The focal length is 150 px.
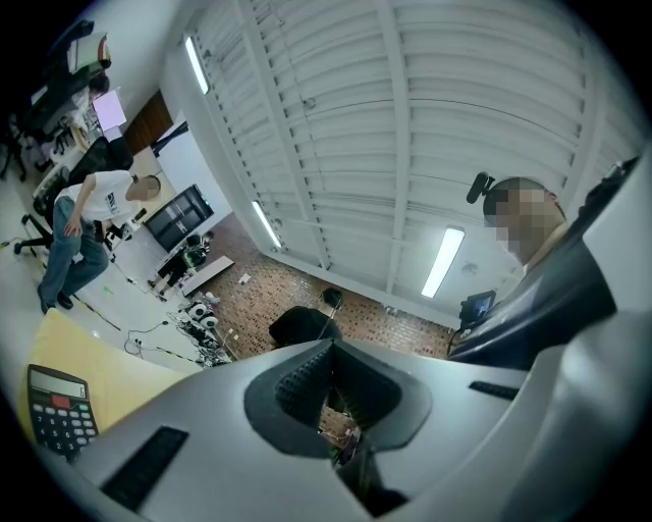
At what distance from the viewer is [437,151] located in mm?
1085

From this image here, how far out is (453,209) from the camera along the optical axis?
137.2cm

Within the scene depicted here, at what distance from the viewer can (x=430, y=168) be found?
1.236 meters

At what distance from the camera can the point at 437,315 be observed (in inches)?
89.22

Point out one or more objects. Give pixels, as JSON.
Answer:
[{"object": "calculator", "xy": [60, 411]}]

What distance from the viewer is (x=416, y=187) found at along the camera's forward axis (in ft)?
4.744

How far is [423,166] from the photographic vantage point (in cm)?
126.1

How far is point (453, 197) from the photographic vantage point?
4.230 feet

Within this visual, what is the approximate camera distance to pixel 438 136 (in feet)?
3.219
